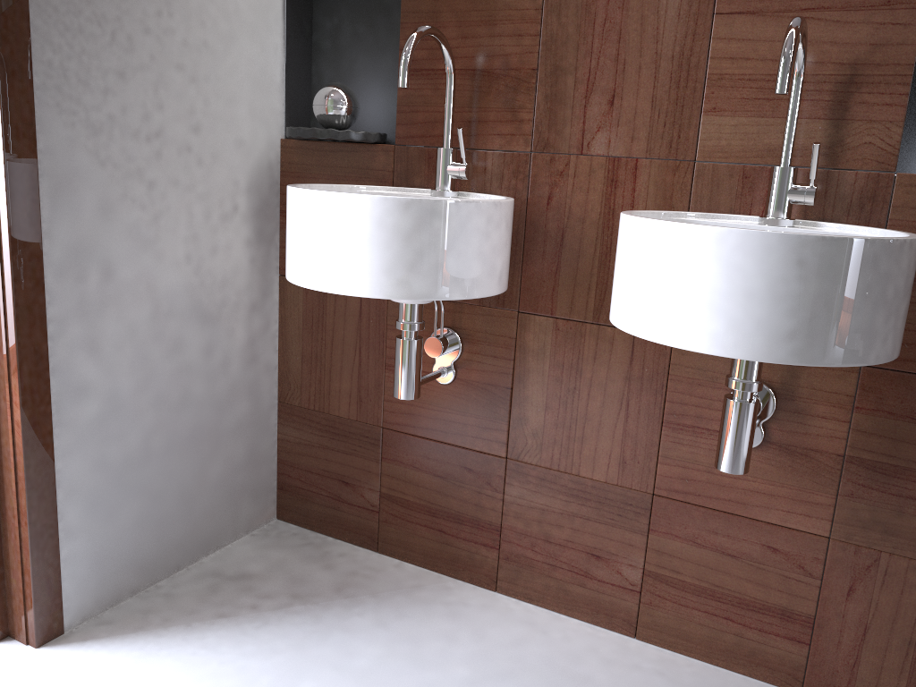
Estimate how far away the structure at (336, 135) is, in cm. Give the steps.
Endpoints: (285, 132), (387, 137)
Actual size ≈ 22.6 cm
Apparent size = √((387 - 285)² + (137 - 132)²) = 102 px
Focal length ≈ 790 px
Distance = focal length × actual size / apparent size = 790 × 22.6 / 102 = 175.0 cm
